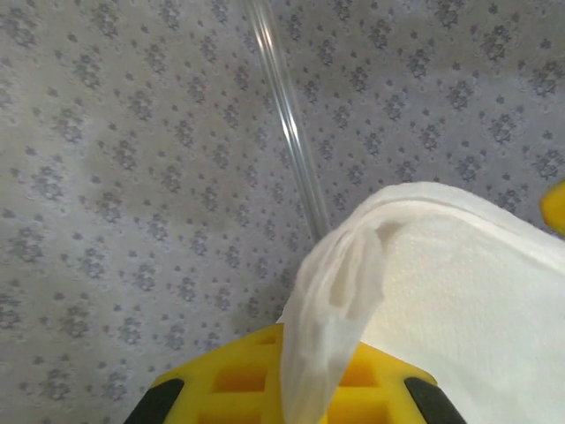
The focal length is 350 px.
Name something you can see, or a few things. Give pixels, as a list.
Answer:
- napkin (353, 291)

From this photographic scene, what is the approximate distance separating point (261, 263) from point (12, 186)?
46.7cm

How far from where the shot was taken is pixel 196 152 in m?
0.644

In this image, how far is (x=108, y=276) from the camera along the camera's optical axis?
535 millimetres

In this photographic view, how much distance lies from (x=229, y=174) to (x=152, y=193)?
0.555 feet

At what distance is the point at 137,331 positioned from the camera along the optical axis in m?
0.569

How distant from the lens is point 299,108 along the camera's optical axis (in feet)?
2.555

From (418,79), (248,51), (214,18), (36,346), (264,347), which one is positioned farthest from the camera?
(248,51)

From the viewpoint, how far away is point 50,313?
0.479 m

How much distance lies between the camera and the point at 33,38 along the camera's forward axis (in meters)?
0.459

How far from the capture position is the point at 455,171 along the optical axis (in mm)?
632

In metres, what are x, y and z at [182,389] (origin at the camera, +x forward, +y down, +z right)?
(0.061, 0.031, -0.018)

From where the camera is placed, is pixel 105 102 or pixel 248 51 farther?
pixel 248 51

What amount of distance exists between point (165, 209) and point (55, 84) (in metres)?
0.241

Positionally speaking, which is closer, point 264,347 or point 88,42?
point 264,347

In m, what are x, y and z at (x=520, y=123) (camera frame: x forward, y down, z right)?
(0.535, -0.139, 0.365)

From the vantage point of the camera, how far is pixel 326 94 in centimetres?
72.1

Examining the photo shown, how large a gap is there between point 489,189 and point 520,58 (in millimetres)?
213
